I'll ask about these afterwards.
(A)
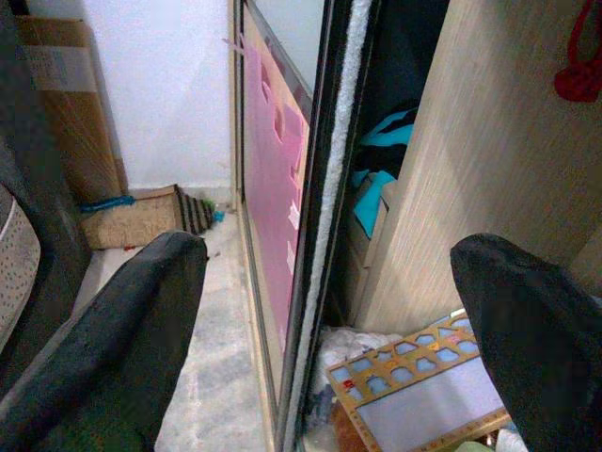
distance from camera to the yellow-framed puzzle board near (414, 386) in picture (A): 20.4 inches
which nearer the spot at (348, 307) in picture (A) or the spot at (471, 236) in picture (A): The spot at (471, 236) in picture (A)
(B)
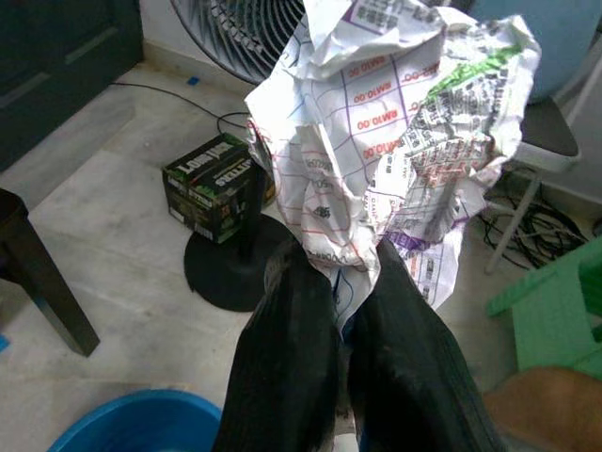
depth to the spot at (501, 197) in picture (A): 20.2 inches
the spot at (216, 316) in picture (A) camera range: 39.9 inches
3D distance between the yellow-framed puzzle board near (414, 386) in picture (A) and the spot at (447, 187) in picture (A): 10.7 inches
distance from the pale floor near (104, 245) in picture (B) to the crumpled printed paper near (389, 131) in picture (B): 37.6 inches
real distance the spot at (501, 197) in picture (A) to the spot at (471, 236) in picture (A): 18.7 inches
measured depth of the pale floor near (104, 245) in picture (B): 35.0 inches
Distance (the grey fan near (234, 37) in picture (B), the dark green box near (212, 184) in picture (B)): 18.9 inches
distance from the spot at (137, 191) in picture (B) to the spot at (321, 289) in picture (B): 40.6 inches
